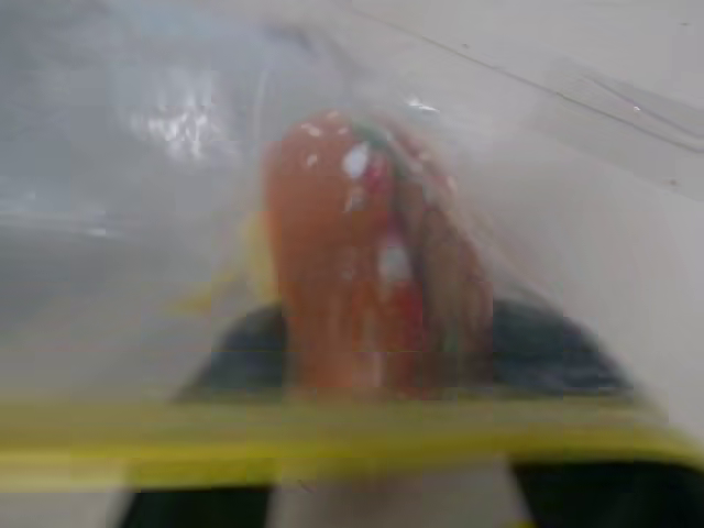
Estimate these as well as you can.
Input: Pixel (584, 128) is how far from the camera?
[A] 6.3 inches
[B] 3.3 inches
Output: [A] 6.3 inches
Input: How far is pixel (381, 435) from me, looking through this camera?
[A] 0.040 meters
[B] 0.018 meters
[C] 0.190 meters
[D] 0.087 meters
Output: [D] 0.087 meters
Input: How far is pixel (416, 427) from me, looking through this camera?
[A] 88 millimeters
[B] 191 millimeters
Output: [A] 88 millimeters
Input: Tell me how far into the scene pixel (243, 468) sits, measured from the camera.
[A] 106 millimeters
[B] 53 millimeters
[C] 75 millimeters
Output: [C] 75 millimeters
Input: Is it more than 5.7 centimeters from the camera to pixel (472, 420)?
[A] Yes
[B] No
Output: [A] Yes
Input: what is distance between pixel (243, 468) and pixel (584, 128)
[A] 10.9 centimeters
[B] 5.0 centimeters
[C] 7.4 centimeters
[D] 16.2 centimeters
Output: [D] 16.2 centimeters
